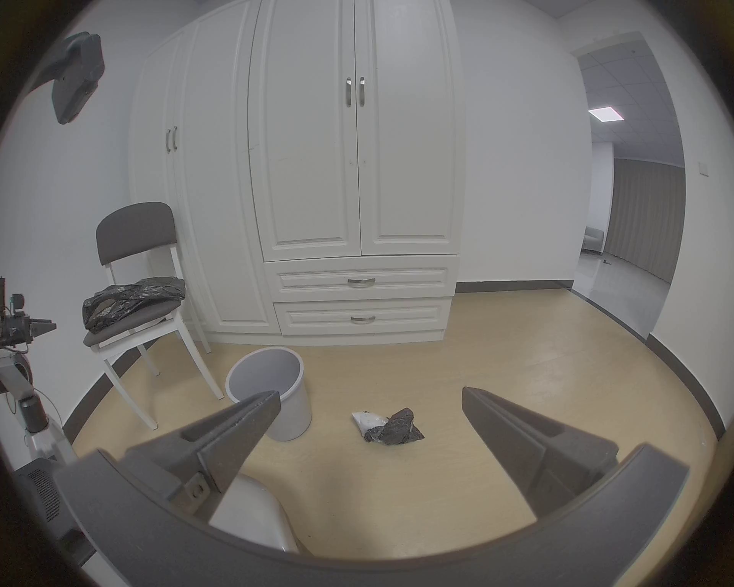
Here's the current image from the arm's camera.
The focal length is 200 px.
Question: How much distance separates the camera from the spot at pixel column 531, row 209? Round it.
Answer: The spot at pixel column 531, row 209 has a depth from the camera of 116 cm.

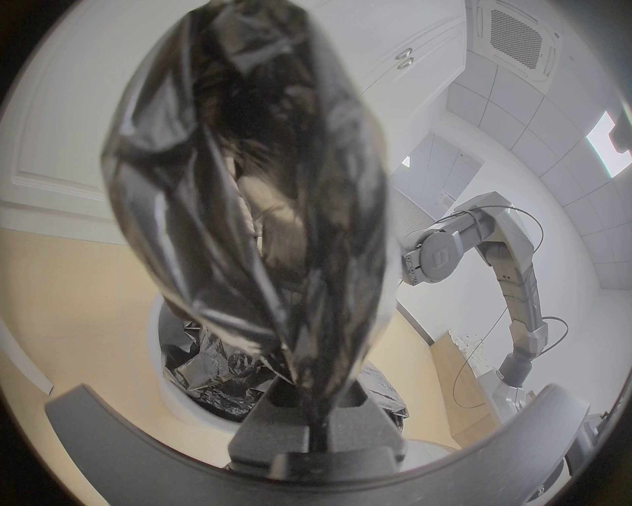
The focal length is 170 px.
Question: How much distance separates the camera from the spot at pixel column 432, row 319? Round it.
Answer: The spot at pixel column 432, row 319 has a depth from the camera of 184 cm.

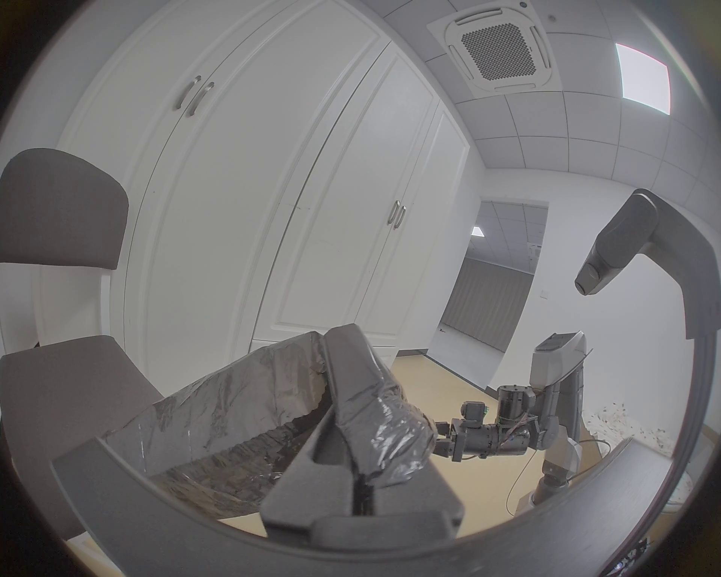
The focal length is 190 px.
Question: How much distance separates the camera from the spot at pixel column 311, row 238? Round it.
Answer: The spot at pixel column 311, row 238 has a depth from the camera of 60 cm.

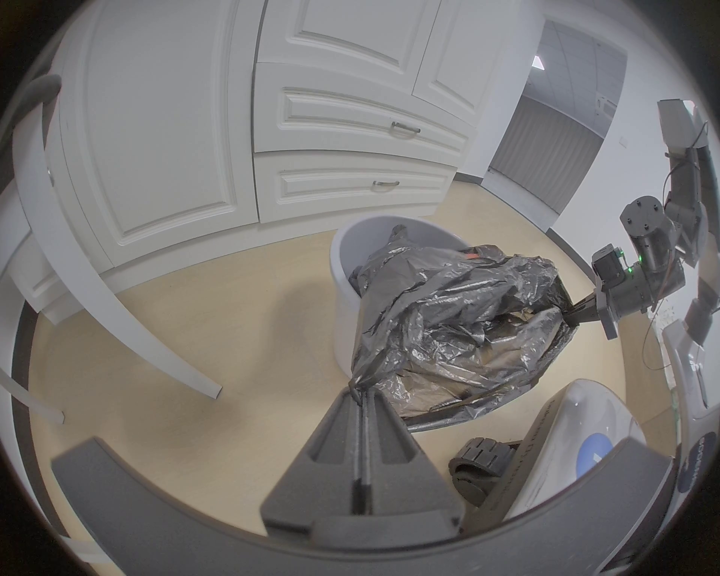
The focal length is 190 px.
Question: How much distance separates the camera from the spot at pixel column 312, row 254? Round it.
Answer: The spot at pixel column 312, row 254 has a depth from the camera of 54 cm.

